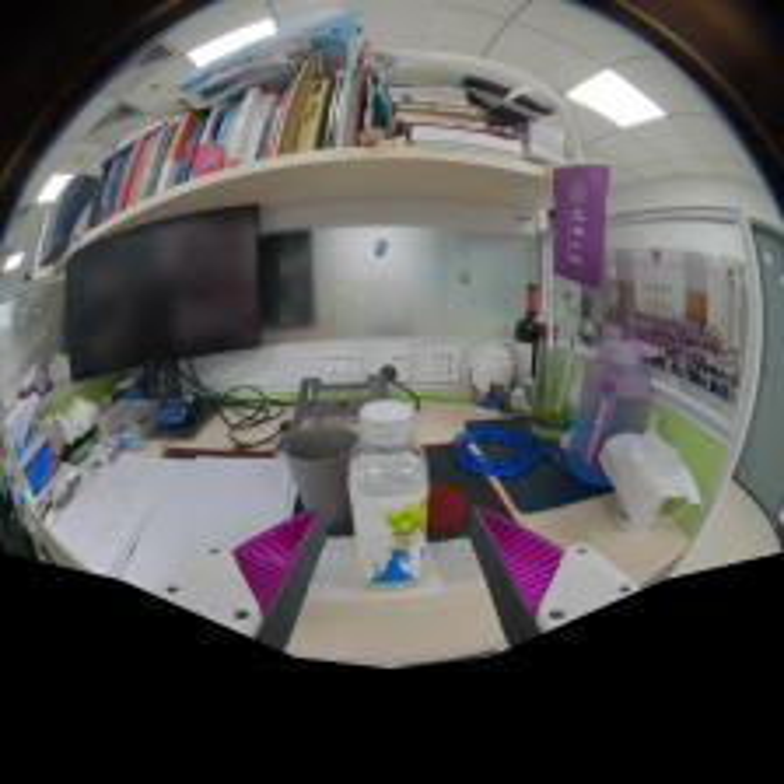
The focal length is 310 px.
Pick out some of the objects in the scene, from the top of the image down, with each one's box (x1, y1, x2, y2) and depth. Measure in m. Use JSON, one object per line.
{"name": "purple pennant", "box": [553, 164, 609, 290], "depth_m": 0.305}
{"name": "wine bottle", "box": [514, 284, 539, 385], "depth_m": 0.622}
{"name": "clear plastic bottle", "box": [350, 399, 430, 588], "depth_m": 0.196}
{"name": "black mouse pad", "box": [466, 416, 612, 514], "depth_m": 0.391}
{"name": "gray cup", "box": [284, 427, 357, 536], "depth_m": 0.368}
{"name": "blue cable coil", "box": [452, 427, 556, 476], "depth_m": 0.484}
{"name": "black mouse pad", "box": [164, 444, 511, 542], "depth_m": 0.389}
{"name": "white paper sheet", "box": [122, 458, 294, 592], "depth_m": 0.345}
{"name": "white paper sheet", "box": [308, 536, 444, 598], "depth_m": 0.263}

